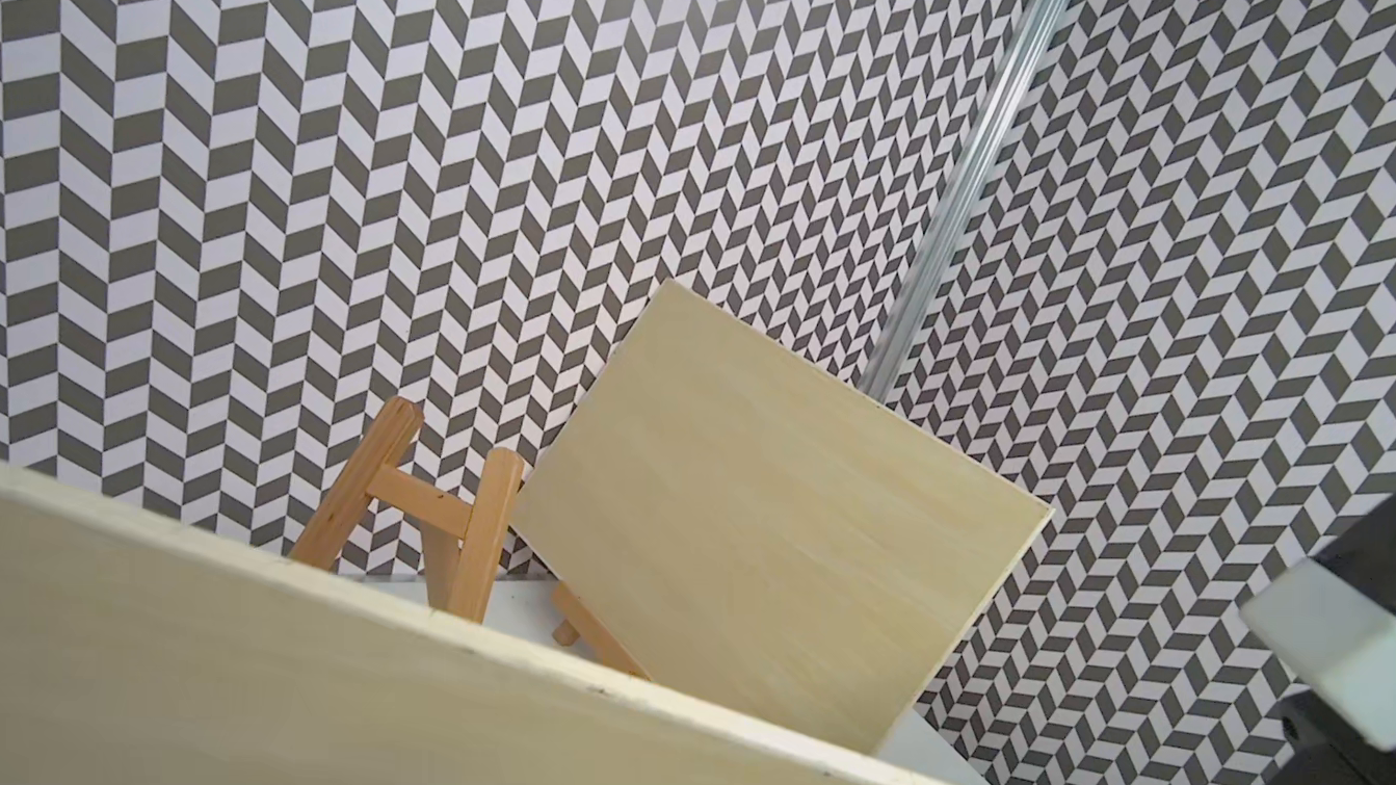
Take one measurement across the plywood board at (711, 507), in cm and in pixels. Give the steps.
Real size ≈ 34.6 cm
Edges: (570, 421), (948, 653)
Apparent size = √((948 − 570)² + (653 − 421)²) = 444 px
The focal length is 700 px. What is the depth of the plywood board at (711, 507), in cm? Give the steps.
Depth = focal length × real size / apparent size = 700 × 34.6 / 444 = 54.5 cm
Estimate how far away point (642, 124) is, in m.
0.608
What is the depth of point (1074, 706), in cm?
79.3
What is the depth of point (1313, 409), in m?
0.642
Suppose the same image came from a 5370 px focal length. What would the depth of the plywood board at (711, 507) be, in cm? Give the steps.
Depth = focal length × real size / apparent size = 5370 × 34.6 / 444 = 418.5 cm
